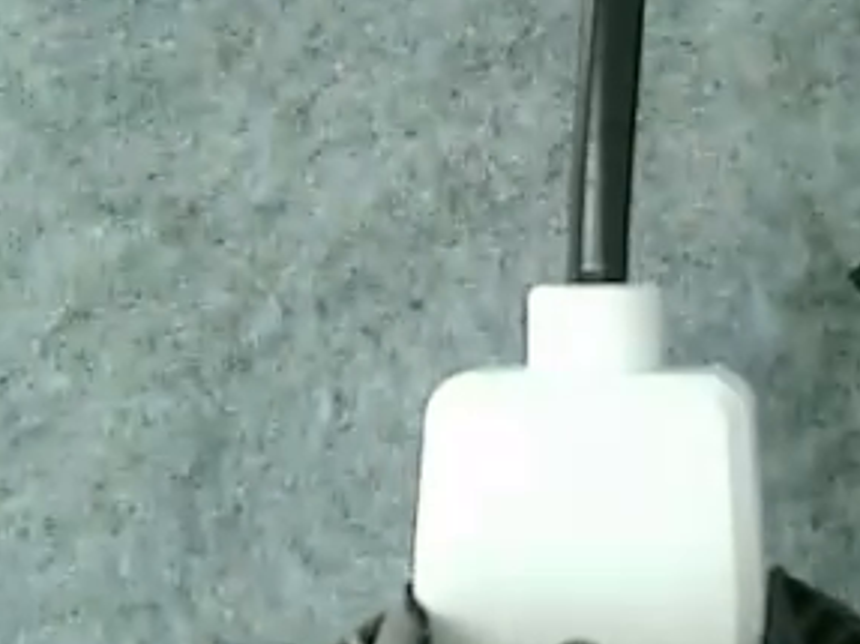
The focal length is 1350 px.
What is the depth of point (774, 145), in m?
0.22
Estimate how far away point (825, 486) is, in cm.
19.5
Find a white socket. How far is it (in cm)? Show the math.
Pixel: (588, 486)
Opposite edges: (430, 618), (762, 618)
Span in pixels = 762 − 430 = 332 px
Real span ≈ 3.0 cm
Distance from the camera = focal length × real span / span in pixels = 1350 × 3.0 / 332 = 12.2 cm
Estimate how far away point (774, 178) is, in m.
0.21
